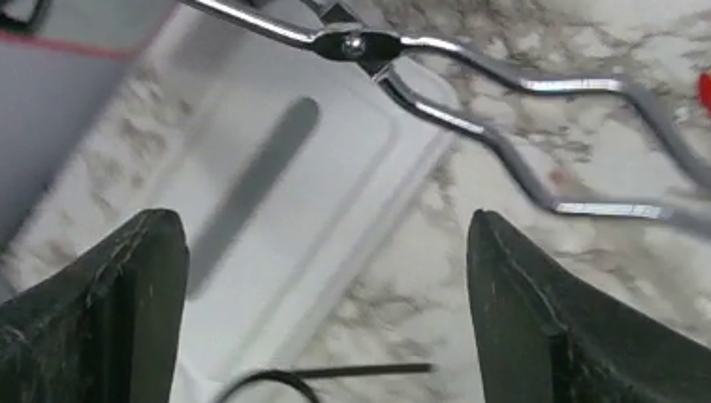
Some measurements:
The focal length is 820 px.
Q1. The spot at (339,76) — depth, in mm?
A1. Its depth is about 580 mm.

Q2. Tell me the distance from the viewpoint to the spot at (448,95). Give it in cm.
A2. 52.8 cm from the camera.

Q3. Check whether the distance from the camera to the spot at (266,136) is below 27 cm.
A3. No.

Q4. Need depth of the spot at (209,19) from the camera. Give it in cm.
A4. Roughly 71.5 cm.

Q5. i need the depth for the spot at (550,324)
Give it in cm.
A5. 9.2 cm from the camera.

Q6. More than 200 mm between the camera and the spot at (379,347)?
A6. Yes.

